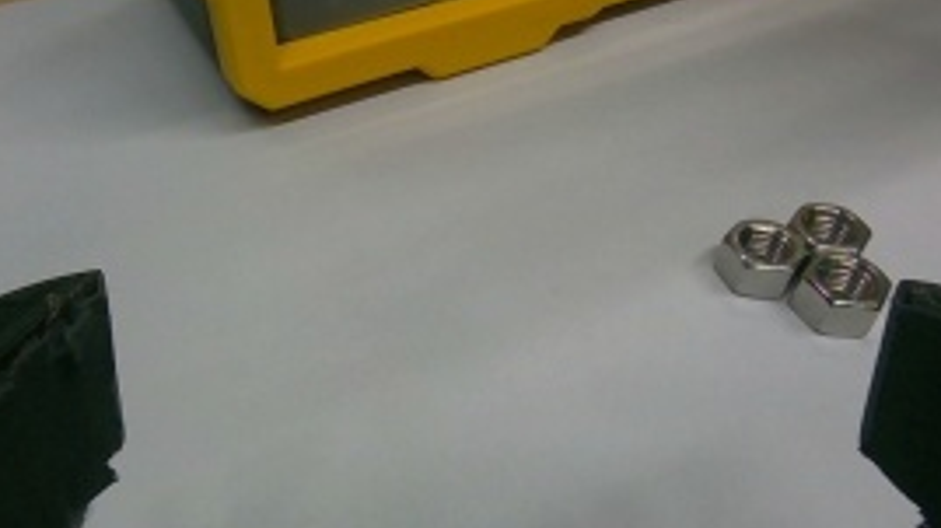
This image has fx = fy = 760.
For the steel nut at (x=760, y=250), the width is 2.0 centimeters.
